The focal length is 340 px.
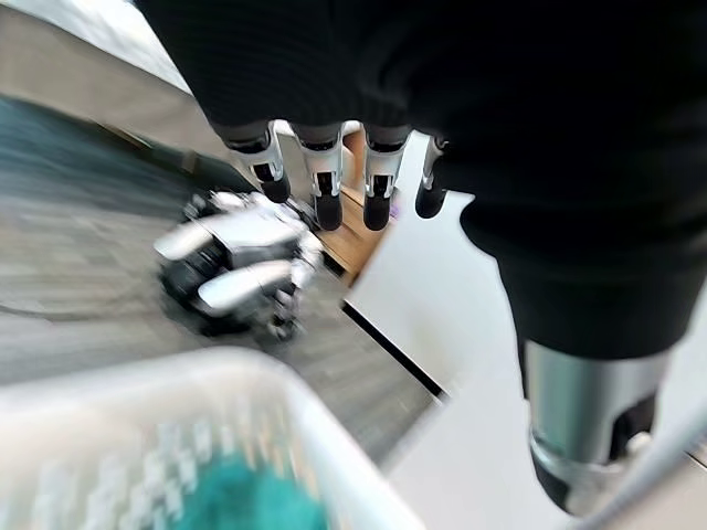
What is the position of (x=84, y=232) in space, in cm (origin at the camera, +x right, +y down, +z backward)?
(-76.5, -14.5, -96.0)

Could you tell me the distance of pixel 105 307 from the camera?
829 millimetres

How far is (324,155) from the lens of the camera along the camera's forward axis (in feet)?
0.43

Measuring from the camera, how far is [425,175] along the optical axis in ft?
0.43

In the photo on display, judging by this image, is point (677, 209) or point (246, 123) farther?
point (246, 123)

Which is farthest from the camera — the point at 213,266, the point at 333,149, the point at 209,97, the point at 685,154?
the point at 213,266

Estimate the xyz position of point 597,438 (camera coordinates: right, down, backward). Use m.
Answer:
(0.054, 0.035, -0.079)

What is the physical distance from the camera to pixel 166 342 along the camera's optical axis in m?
0.84

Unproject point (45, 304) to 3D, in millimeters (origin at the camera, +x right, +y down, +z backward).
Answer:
(-693, 43, -761)

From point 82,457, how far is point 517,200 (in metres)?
0.25

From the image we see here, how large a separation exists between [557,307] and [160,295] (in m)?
1.04

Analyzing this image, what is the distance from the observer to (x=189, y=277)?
0.93 metres

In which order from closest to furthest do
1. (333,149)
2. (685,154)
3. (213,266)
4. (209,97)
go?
(685,154), (209,97), (333,149), (213,266)

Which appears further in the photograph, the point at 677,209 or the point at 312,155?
the point at 312,155

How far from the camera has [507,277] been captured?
0.07 m

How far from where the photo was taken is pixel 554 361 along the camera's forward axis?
7.5 cm

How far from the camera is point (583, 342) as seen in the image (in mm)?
69

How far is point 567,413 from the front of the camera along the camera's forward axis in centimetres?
8.0

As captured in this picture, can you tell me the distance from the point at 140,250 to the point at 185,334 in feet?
1.09

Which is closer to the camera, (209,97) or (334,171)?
(209,97)

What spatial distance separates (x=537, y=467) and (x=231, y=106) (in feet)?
0.40

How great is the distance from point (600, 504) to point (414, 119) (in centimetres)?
11.0
